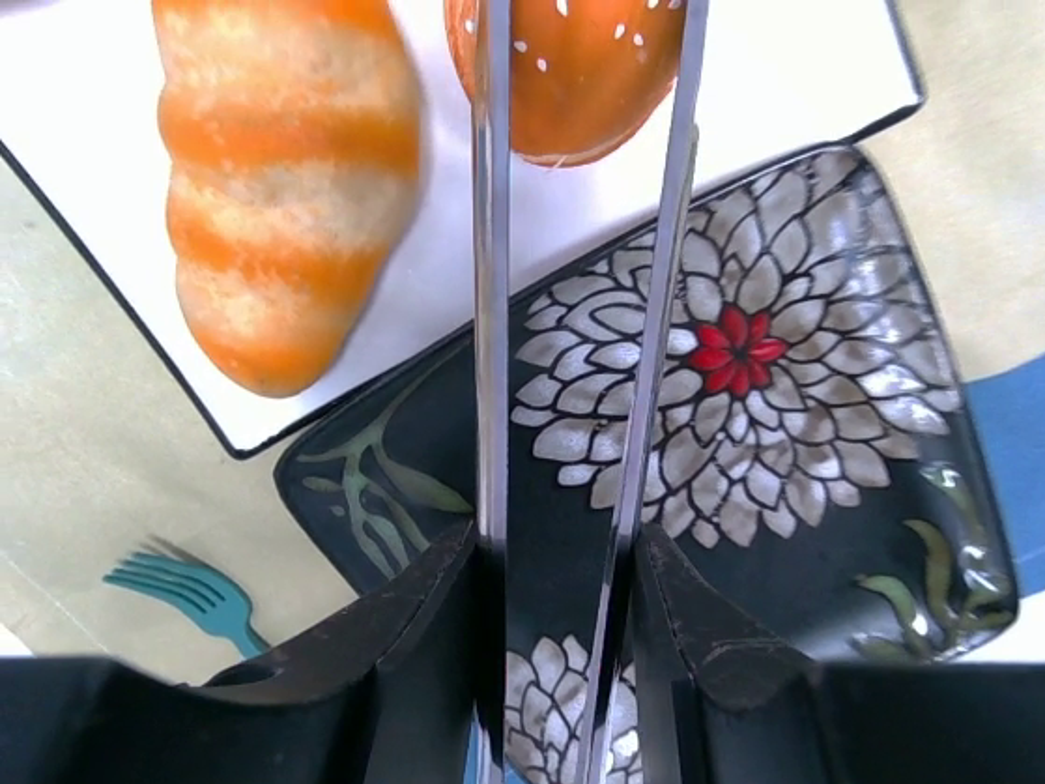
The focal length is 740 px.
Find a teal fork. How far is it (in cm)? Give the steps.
Pixel: (189, 590)
Opposite edges: (125, 556), (253, 625)
Size in pixels = sqrt((253 - 125)**2 + (625 - 556)**2) = 145 px
Physical size ~ 5.0 cm
Depth = focal length * physical size / size in pixels = 740 * 5.0 / 145 = 25.5 cm
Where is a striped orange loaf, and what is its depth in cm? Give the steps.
Pixel: (283, 188)
Opposite edges: (167, 201), (423, 188)
Size in pixels = sqrt((423 - 167)**2 + (201 - 188)**2) = 256 px
Physical size ~ 6.0 cm
Depth = focal length * physical size / size in pixels = 740 * 6.0 / 256 = 17.3 cm
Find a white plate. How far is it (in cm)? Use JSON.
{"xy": [823, 85], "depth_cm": 18.3}
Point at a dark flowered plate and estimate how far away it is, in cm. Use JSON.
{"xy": [842, 470], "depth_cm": 24.4}
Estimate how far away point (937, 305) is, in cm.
22.6
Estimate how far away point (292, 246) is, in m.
0.173
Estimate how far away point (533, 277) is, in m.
0.200
